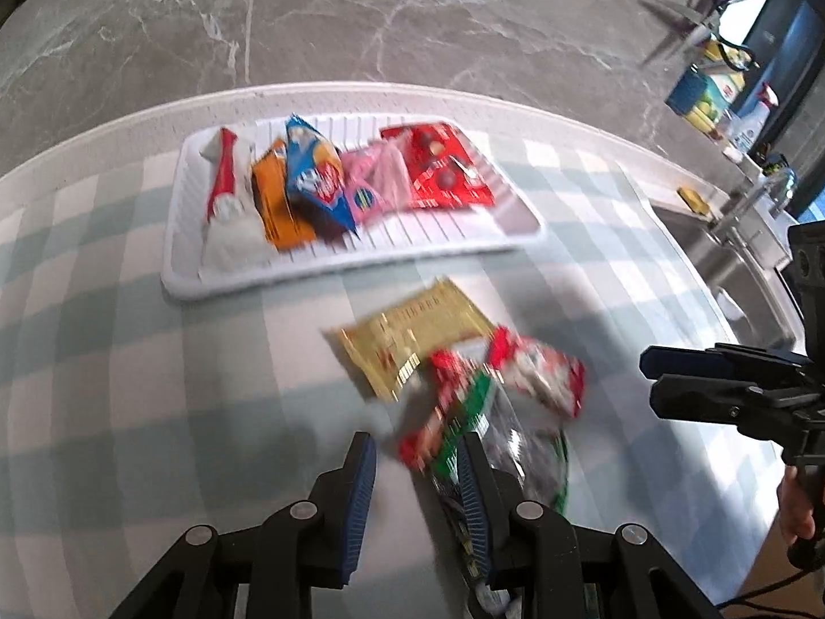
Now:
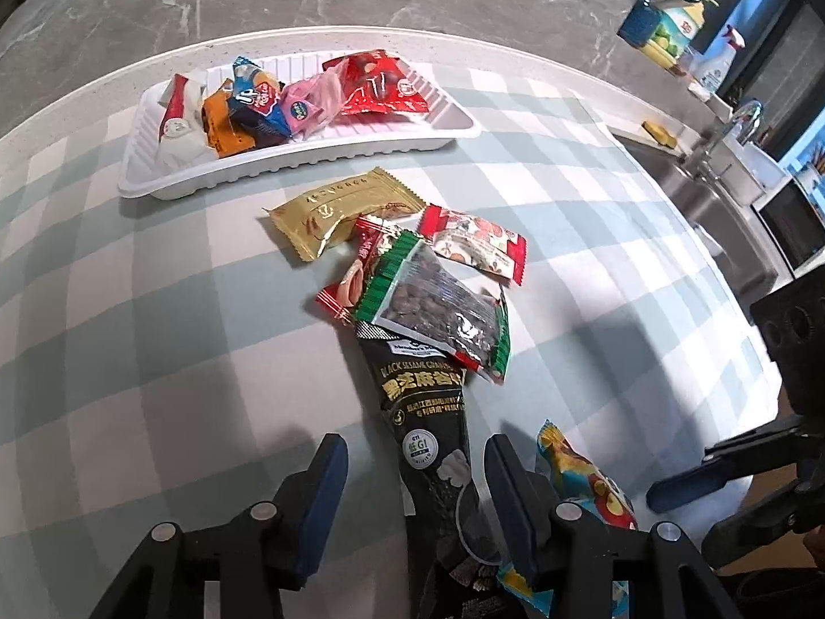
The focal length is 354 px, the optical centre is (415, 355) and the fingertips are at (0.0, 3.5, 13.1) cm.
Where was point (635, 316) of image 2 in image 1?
[669, 431]
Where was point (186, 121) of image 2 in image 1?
[238, 200]
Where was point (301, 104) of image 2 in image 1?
[365, 192]
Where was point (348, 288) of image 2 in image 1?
[428, 441]
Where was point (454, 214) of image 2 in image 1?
[521, 340]
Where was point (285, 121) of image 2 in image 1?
[350, 214]
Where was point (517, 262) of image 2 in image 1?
[576, 393]
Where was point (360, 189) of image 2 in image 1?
[433, 313]
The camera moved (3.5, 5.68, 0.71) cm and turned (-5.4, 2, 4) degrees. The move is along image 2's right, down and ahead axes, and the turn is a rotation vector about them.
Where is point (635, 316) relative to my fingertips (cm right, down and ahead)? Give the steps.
In image 1: (669, 431)
Lens distortion: too large to triangulate
Depth by eye ≈ 24.3 cm
Right of the camera ≈ 17.7 cm
Down from the camera ≈ -3.1 cm
Offset = (right, down, depth) − fingertips = (17.7, -3.1, 24.3) − (0.0, 3.5, 13.1) = (17.7, -6.6, 11.2) cm
Between the fingers? no
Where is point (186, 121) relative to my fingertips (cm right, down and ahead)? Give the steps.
In image 1: (238, 200)
Lens distortion: too large to triangulate
Depth by eye ≈ 16.6 cm
Right of the camera ≈ -16.0 cm
Down from the camera ≈ -16.3 cm
Offset = (right, down, depth) − fingertips = (-16.0, -16.3, 16.6) − (0.0, 3.5, 13.1) = (-16.0, -19.8, 3.5) cm
Between the fingers? no
